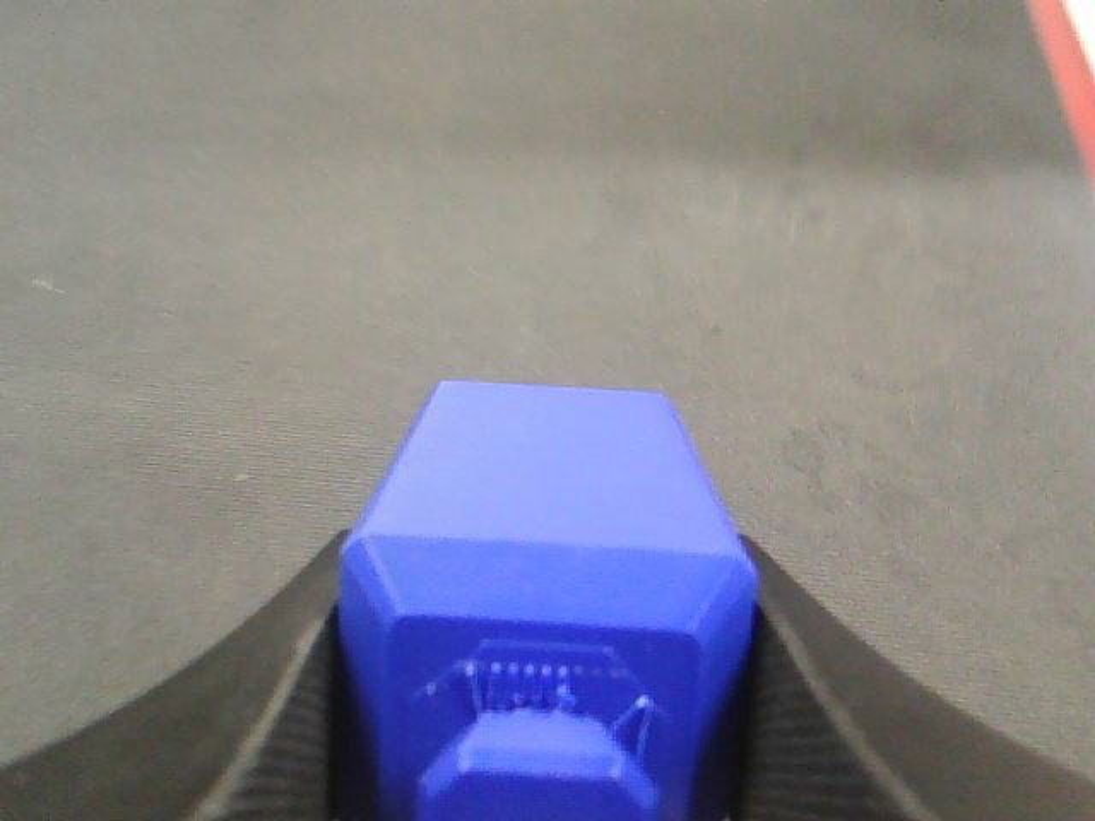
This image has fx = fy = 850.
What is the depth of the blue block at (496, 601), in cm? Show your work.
Physical size ≈ 4.5 cm
Opposite edges: (341, 601), (753, 601)
Size in pixels = 753 - 341 = 412 px
Depth = focal length × physical size / size in pixels = 850 × 4.5 / 412 = 9.3 cm
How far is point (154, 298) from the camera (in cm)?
47.1
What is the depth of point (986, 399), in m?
0.436
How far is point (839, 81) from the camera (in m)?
0.585
